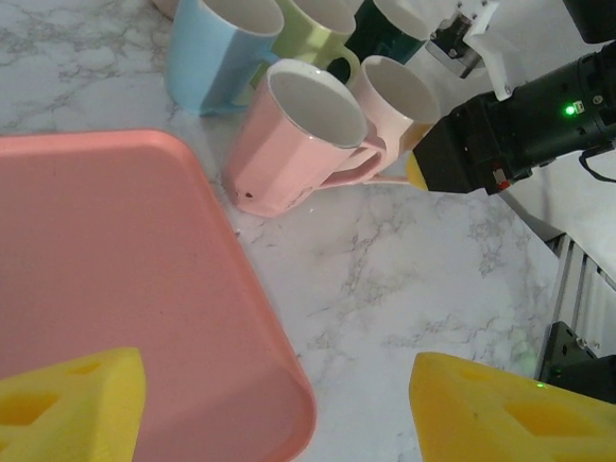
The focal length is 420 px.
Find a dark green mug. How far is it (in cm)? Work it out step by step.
Pixel: (390, 31)
Endpoints: (359, 10), (410, 57)
Size in pixels = √((410 − 359)² + (57 − 10)²) = 69 px
Actual size ≈ 7.7 cm
Depth = focal length × actual size / size in pixels = 420 × 7.7 / 69 = 46.9 cm
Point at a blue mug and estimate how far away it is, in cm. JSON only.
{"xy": [225, 31], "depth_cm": 30.7}
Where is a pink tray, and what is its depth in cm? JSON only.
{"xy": [83, 243], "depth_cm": 27.6}
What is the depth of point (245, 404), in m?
0.276
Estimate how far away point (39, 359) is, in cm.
23.3
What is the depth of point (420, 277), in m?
0.430
